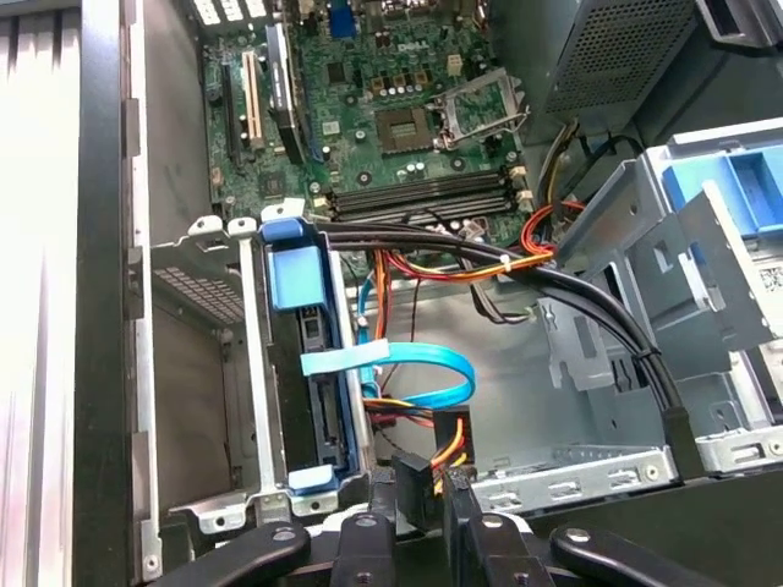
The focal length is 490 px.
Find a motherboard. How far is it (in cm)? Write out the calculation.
Position in the image: (379, 115)
Opposite edges: (207, 115), (518, 123)
Apparent span = √((518 − 207)² + (123 − 115)²) = 311 px
Real span ≈ 25.4 cm
Distance = focal length × real span / apparent span = 490 × 25.4 / 311 = 40.0 cm
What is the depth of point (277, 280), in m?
0.209
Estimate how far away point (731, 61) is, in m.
0.294
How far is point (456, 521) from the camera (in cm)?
12.4
